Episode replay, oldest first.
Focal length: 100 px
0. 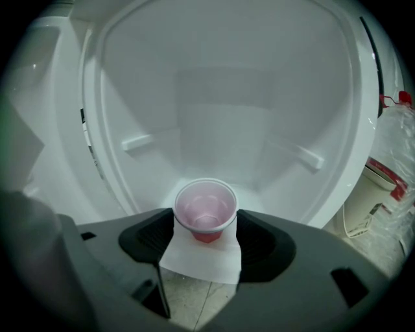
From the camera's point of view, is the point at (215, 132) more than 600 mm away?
No

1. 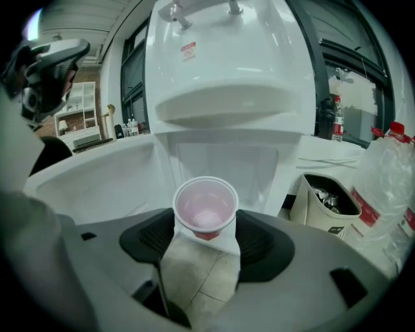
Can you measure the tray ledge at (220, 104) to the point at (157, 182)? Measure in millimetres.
218

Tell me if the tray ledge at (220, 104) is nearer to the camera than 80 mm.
No

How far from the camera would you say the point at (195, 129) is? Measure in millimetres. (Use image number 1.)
153

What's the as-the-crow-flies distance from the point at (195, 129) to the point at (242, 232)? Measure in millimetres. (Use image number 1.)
149

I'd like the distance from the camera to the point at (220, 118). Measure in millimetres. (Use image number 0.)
242

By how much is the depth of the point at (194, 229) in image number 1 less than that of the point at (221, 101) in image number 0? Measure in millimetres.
152

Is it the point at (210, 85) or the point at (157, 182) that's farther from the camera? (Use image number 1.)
point at (157, 182)

